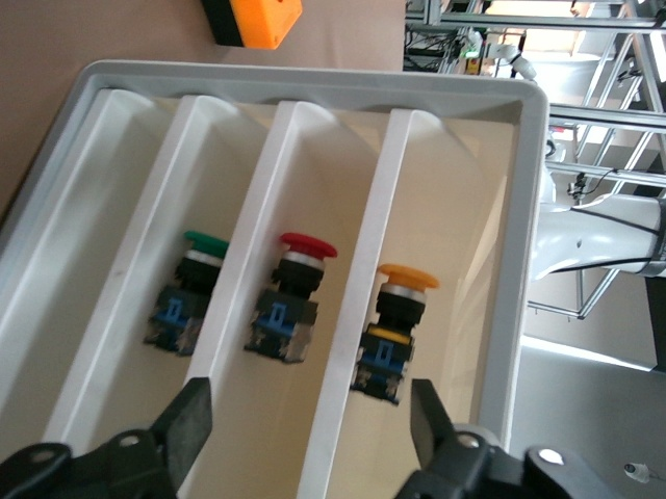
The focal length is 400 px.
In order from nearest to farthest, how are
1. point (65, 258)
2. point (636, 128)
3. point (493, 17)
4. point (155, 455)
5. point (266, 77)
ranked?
point (155, 455), point (266, 77), point (65, 258), point (636, 128), point (493, 17)

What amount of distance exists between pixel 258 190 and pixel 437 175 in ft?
0.372

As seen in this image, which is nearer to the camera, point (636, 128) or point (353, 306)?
point (353, 306)

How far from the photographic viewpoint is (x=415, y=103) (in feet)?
0.714

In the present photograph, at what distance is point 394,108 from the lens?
22.6cm

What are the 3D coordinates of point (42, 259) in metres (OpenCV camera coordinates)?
(-0.179, 0.003, 0.244)

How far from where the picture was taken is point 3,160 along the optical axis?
0.235m

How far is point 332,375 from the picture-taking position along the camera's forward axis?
7.36 inches

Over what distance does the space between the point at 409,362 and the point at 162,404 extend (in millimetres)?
159

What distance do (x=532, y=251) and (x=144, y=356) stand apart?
0.228 m

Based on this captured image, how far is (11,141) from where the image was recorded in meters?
0.237

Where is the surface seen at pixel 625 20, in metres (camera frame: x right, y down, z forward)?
(1.067, -0.862, 1.478)

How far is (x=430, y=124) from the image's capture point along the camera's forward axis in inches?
8.61

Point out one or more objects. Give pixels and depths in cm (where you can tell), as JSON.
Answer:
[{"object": "drawers", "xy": [309, 425]}, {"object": "green-capped button", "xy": [191, 301], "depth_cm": 25.3}, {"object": "red-capped", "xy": [297, 312], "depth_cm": 24.3}]

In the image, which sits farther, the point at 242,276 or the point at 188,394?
the point at 242,276

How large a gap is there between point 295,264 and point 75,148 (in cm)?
15.9

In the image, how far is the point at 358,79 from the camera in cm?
21.9

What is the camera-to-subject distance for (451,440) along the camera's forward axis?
11.0 cm
